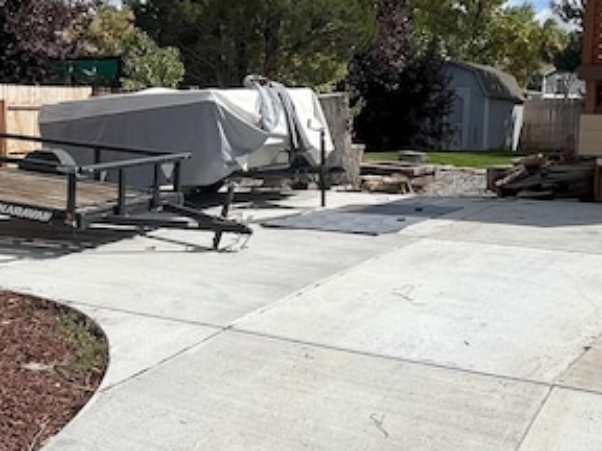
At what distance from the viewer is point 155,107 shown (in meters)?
9.67

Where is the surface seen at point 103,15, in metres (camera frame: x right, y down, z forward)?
(-5.94, -6.32, 23.13)

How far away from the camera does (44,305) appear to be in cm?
576

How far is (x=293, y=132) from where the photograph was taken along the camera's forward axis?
10.7 metres

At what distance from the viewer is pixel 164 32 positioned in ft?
66.2

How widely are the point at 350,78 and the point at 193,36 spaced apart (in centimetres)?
832

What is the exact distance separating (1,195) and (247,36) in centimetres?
1291

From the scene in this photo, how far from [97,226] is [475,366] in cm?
465

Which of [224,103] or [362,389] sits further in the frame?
[224,103]

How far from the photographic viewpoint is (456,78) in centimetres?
3020

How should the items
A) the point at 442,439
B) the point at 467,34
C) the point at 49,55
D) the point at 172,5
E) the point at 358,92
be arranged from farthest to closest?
the point at 467,34 > the point at 358,92 > the point at 172,5 > the point at 49,55 > the point at 442,439

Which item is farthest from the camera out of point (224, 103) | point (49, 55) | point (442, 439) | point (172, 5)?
point (172, 5)

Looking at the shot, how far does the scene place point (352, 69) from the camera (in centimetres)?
2709

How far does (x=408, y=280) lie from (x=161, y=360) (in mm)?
2866

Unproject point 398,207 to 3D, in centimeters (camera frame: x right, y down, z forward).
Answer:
(134, -26, 1155)

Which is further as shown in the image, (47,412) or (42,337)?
(42,337)

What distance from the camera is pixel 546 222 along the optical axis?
1048 cm

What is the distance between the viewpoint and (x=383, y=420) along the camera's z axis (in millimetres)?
3983

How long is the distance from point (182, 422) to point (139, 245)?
4713 millimetres

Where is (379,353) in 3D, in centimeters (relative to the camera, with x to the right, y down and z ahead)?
(46, 79, 497)

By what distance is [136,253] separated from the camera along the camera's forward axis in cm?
786

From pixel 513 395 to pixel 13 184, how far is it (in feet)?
20.0

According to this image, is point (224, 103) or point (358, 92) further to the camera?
point (358, 92)
